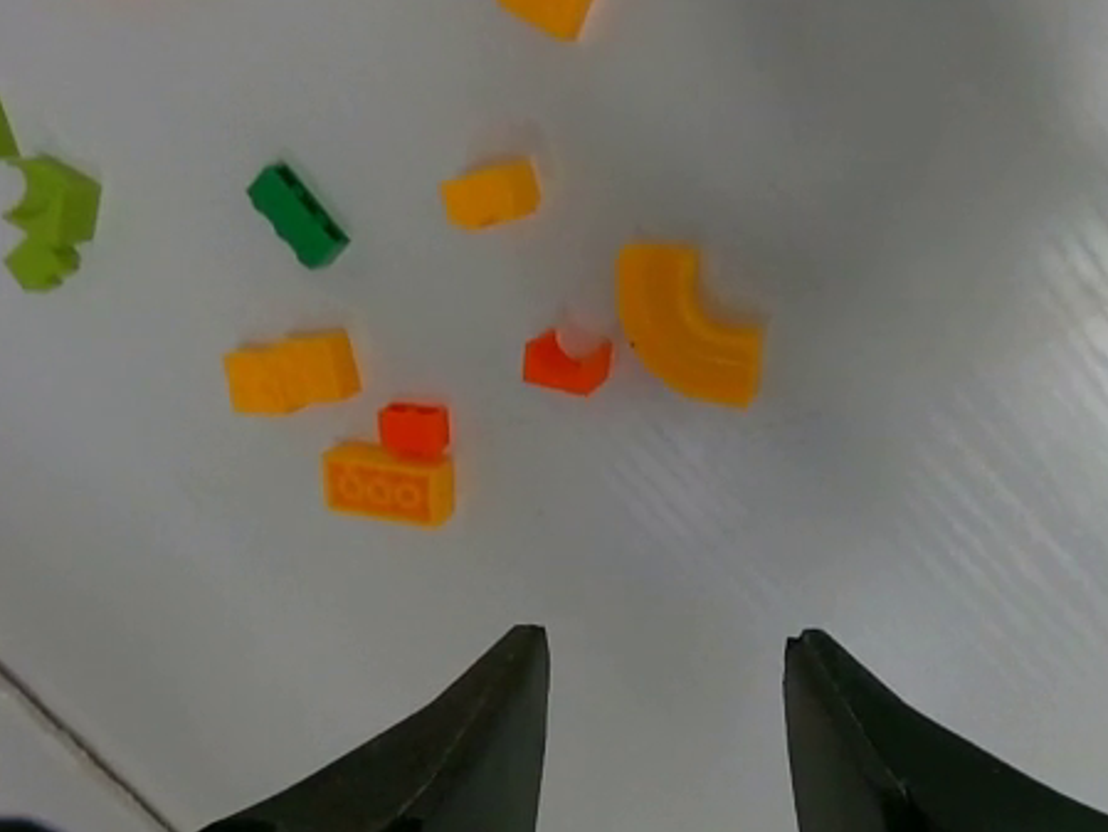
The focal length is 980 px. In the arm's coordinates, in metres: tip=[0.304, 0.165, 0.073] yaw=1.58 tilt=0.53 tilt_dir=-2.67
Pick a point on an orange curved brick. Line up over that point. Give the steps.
Orange curved brick: at (689, 324)
Spot straight below the gripper: (763, 462)
Error right in the picture ≈ -0.016 m
Error up in the picture ≈ 0.033 m
Picture right, in the arm's axes = (cos(yaw), sin(yaw)) = (cos(1.58), sin(1.58)) = (-0.009, 1.000)
Picture up, in the arm's axes = (-sin(yaw), cos(yaw)) = (-1.000, -0.009)
Move = error right × picture right + error up × picture up = -0.016 × (-0.009, 1.000) + 0.033 × (-1.000, -0.009) = (-0.033, -0.016) m
Goal = tip + move = (0.304, 0.165) + (-0.033, -0.016) = (0.271, 0.149) m
Length of the move = √((-0.033)² + (-0.016)²) = 0.037 m
Lined up already (within 0.02 m)? 0.037 ≥ 0.02, so no
